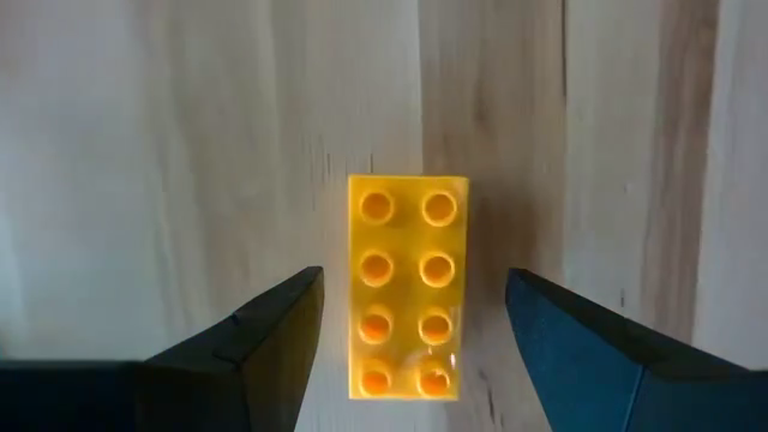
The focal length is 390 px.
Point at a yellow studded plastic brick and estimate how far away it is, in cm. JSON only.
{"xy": [406, 209], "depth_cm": 9.9}
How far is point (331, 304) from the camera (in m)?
0.126
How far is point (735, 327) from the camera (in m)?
0.126
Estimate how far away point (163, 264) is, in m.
0.125
